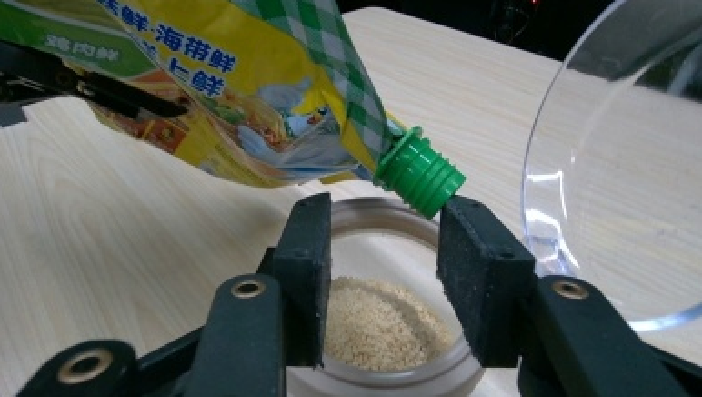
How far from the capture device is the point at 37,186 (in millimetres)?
305

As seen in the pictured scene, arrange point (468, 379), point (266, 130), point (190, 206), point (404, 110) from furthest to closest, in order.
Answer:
point (404, 110)
point (190, 206)
point (266, 130)
point (468, 379)

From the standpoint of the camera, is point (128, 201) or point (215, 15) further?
point (128, 201)

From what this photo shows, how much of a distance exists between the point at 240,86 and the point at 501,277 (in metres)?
0.089

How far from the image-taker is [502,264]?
0.071 meters

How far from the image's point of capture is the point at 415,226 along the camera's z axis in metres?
0.151

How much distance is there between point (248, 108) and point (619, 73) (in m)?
0.108

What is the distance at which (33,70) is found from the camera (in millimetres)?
151

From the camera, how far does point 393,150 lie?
4.67 inches

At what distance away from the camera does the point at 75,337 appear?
0.694ft

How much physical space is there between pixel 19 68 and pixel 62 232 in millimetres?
159

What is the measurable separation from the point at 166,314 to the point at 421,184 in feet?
0.601

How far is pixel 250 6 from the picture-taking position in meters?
0.105

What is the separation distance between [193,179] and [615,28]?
28.8cm

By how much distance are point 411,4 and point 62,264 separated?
1.581 m

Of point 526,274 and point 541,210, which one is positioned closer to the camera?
point 526,274

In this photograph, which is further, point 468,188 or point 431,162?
point 468,188

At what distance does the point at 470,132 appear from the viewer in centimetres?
37.1

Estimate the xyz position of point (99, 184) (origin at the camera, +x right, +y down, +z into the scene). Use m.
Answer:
(-0.196, -0.011, 0.307)

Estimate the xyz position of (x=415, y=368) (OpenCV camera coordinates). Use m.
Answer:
(0.017, 0.045, 0.105)

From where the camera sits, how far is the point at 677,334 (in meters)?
0.217

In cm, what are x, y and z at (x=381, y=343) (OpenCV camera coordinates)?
(1.1, 5.1, 14.0)

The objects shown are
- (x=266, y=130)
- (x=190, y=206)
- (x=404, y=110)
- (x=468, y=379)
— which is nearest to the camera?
(x=468, y=379)
